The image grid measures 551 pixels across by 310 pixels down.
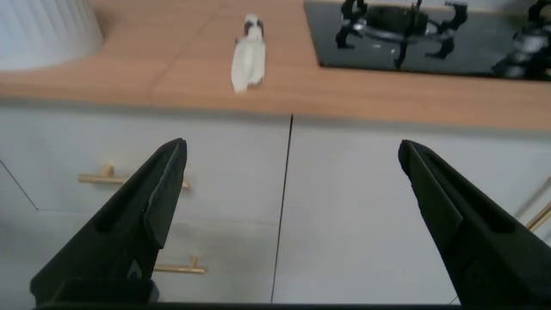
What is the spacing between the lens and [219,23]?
51.3cm

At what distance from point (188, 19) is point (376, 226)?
504 mm

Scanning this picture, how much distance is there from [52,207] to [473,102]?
0.616m

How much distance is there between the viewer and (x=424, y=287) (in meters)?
0.650

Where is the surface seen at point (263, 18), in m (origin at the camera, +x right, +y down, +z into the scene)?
(-0.020, -0.273, 0.555)

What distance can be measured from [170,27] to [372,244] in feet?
1.724

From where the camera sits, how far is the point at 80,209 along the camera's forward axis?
1.461ft

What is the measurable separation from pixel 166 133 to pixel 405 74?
1.042 feet

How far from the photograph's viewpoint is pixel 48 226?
0.480m

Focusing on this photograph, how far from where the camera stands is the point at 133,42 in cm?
40.5

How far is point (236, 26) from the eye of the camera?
1.650 feet

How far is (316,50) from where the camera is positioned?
0.413m

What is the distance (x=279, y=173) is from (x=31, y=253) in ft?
1.812

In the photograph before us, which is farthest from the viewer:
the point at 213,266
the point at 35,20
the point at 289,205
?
the point at 213,266

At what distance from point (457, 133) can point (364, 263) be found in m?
0.336

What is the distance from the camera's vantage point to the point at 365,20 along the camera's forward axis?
1.768ft

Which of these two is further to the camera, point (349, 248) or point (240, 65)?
point (349, 248)

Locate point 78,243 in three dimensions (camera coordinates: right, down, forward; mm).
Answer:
(-51, 23, 72)

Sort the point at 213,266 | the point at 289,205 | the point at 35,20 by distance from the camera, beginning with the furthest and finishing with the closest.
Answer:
the point at 213,266 > the point at 289,205 > the point at 35,20

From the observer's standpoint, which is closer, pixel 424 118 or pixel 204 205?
pixel 424 118

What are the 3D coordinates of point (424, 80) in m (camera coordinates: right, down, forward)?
(0.194, -0.097, 0.360)

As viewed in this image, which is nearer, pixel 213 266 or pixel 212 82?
pixel 212 82

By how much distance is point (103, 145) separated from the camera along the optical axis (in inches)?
13.98
